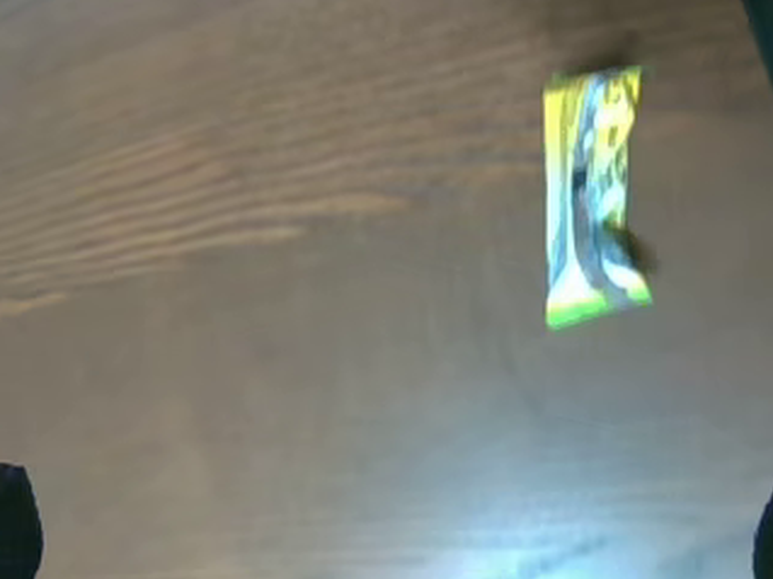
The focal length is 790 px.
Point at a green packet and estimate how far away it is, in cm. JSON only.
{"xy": [597, 287], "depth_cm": 35.6}
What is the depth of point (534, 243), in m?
0.396
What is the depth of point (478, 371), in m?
0.397
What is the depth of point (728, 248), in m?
0.369
